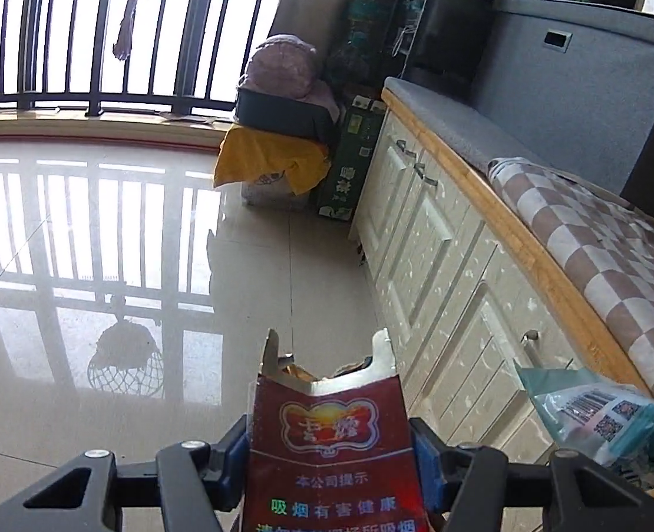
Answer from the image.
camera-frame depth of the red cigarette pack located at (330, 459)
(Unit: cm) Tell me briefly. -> 11.8 cm or so.
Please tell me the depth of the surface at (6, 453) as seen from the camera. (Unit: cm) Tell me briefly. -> It's about 56.5 cm away.
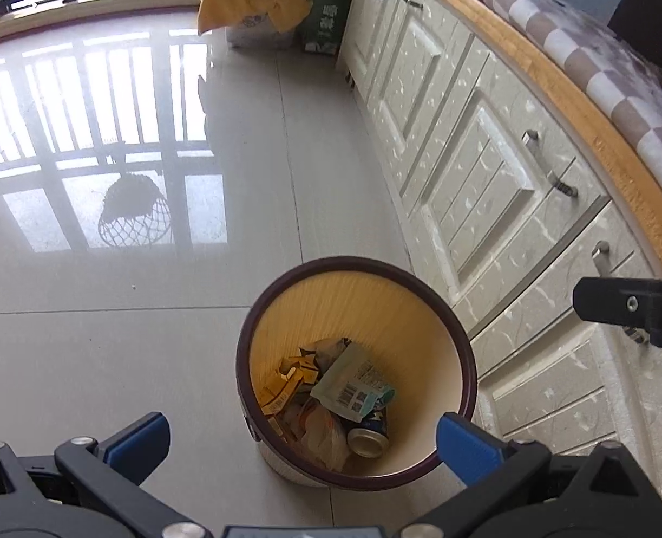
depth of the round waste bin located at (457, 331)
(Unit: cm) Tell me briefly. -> 42.8 cm or so.
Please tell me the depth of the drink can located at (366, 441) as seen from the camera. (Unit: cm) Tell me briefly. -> It's about 50.8 cm away.
